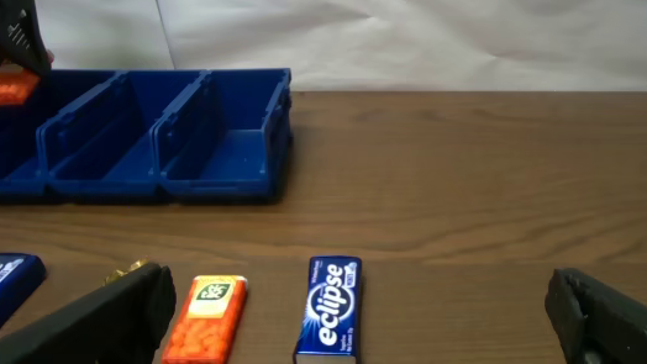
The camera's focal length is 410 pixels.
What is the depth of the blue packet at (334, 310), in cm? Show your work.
Actual size ≈ 3.4 cm
Endpoints: (305, 309), (359, 311)
Size in the image = sqrt((359 - 305)^2 + (311 - 309)^2) = 54 px
Distance = focal length * actual size / size in the image = 410 * 3.4 / 54 = 25.8 cm
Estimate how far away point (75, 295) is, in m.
0.296
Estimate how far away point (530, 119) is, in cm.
54.0
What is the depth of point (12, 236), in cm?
35.0
